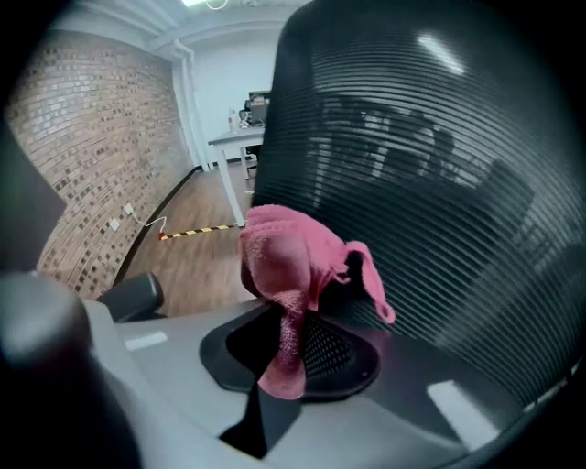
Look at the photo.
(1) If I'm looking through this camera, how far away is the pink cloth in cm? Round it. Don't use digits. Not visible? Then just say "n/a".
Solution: Nine centimetres
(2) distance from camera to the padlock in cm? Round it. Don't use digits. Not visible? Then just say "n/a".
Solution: n/a
